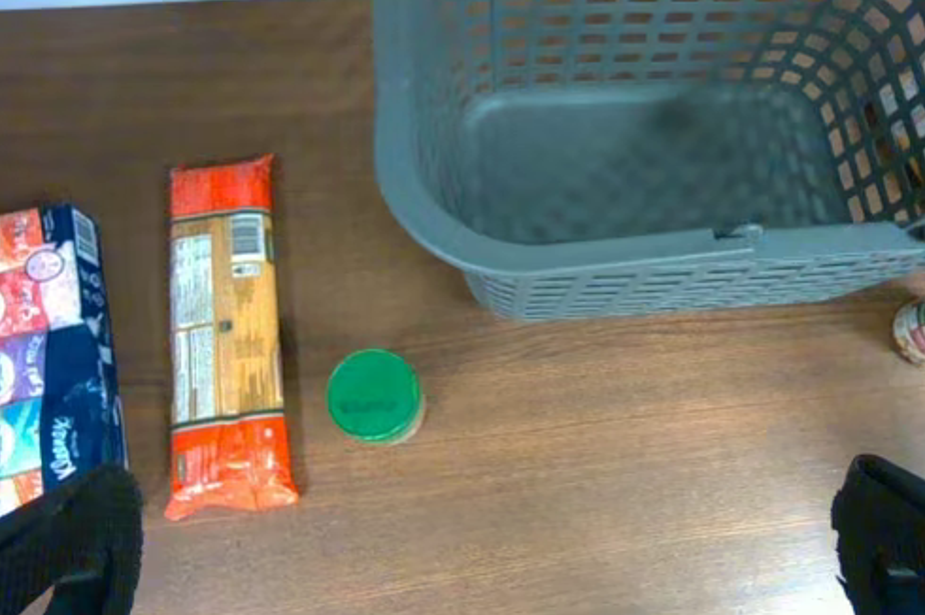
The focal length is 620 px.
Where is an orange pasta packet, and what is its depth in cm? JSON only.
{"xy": [229, 327], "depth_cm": 50.5}
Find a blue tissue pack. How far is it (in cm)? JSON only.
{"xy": [34, 349], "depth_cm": 46.4}
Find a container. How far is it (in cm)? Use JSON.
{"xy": [733, 251], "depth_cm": 28.1}
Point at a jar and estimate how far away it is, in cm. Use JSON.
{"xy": [374, 397], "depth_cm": 44.1}
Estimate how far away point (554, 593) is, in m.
0.486
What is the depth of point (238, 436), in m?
0.477
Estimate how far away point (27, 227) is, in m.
0.490
